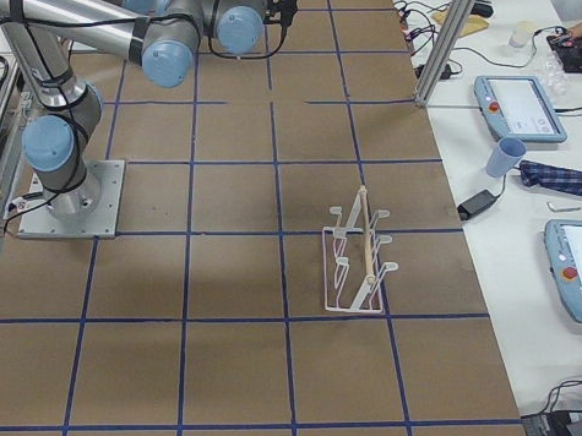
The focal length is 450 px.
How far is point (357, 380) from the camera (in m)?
0.991
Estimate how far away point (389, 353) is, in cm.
101.8
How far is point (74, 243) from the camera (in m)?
1.169
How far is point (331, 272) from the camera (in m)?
1.113
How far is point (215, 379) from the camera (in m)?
0.994
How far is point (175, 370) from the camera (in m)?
1.002
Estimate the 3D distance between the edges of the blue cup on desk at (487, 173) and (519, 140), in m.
0.127
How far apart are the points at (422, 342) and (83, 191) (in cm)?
90.0
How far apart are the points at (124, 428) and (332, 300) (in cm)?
54.6
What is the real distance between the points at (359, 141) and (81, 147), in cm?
78.3
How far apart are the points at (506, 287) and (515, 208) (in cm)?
26.7
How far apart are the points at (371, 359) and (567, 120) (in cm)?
113.3
